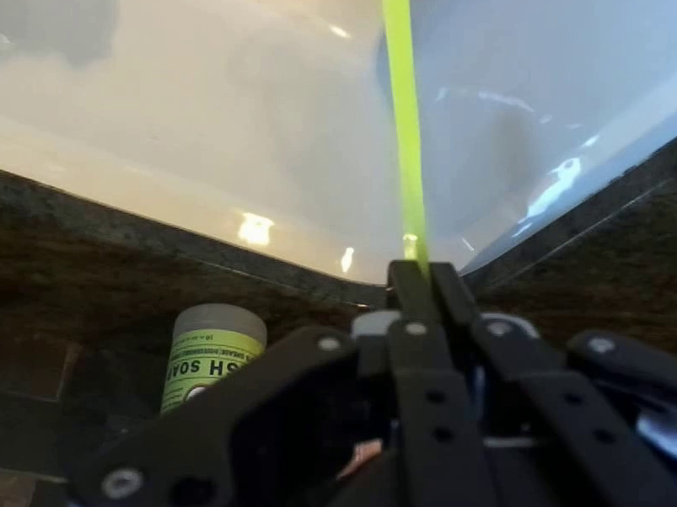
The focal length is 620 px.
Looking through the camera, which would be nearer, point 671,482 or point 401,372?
point 671,482

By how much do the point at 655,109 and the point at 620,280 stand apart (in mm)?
115

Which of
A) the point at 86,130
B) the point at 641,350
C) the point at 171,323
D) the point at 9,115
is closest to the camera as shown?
the point at 641,350

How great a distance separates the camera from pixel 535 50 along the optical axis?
1.232ft

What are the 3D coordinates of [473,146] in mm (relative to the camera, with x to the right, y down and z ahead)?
(88, -70, 407)

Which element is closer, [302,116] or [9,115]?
[9,115]

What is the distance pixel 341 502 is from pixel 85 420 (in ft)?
1.282

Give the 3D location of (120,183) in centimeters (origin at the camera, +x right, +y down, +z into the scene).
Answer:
(-12.5, -4.0, 34.7)

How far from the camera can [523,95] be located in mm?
380

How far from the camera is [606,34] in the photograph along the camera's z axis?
33.7 centimetres

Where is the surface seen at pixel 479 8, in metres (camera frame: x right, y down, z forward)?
(0.094, -0.165, 0.415)

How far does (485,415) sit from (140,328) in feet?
1.149

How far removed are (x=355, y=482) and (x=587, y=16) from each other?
1.105 feet

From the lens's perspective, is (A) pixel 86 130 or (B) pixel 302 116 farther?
(B) pixel 302 116

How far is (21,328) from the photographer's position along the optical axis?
42.7cm

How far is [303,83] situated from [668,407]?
1.243ft

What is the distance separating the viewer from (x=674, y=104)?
12.01 inches

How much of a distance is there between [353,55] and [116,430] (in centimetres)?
33.0

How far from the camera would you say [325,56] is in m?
0.465

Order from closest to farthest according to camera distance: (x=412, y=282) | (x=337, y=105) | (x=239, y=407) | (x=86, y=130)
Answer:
(x=239, y=407) → (x=412, y=282) → (x=86, y=130) → (x=337, y=105)

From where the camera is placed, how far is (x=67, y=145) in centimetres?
33.6

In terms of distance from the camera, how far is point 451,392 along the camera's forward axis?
10.0 cm

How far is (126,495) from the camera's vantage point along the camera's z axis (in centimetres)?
8.2
